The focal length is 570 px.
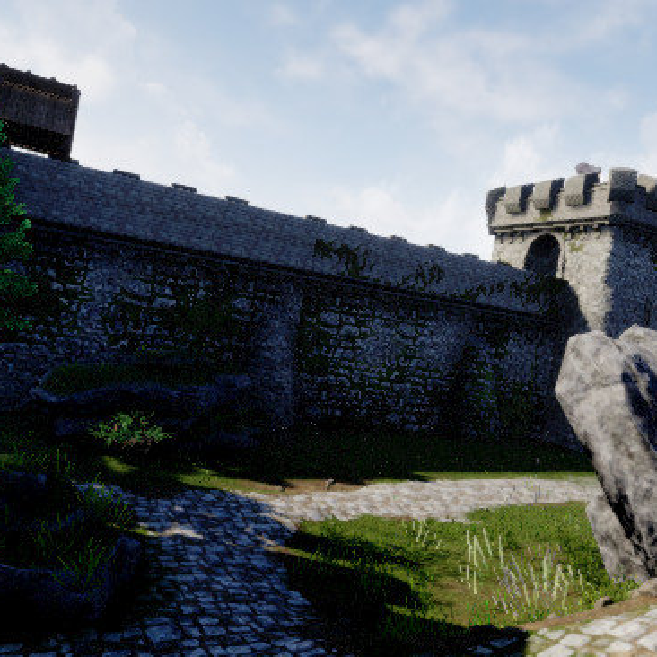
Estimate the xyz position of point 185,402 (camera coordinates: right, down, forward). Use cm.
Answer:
(-532, 272, 2111)

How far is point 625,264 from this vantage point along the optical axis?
36.3 meters

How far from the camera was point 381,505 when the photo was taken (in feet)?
58.2

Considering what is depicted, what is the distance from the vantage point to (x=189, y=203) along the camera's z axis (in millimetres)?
25657

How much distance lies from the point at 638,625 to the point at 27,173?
24043mm

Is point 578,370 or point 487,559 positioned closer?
point 578,370

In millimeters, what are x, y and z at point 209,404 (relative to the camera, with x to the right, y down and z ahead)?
(-4613, 2881, 21882)

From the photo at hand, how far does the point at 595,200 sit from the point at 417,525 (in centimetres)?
2775

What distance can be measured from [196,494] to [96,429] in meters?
5.36

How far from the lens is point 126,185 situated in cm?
2425

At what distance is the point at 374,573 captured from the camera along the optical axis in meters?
11.8

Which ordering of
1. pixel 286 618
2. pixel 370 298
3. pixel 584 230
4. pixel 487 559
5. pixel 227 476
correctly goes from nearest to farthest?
1. pixel 286 618
2. pixel 487 559
3. pixel 227 476
4. pixel 370 298
5. pixel 584 230

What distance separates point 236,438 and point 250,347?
7.58 meters

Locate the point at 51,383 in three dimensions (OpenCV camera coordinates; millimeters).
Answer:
(-9815, 1907, 19788)

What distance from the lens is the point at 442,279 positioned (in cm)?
3298

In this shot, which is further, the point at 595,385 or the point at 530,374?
the point at 530,374

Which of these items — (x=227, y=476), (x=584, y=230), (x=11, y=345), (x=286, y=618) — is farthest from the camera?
(x=584, y=230)

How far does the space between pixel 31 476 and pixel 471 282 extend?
27936 mm

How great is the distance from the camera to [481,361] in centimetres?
3431

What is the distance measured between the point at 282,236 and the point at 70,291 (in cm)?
1013

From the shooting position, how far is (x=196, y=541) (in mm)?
12687

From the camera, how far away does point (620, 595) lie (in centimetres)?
1166

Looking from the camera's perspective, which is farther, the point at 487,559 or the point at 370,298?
the point at 370,298
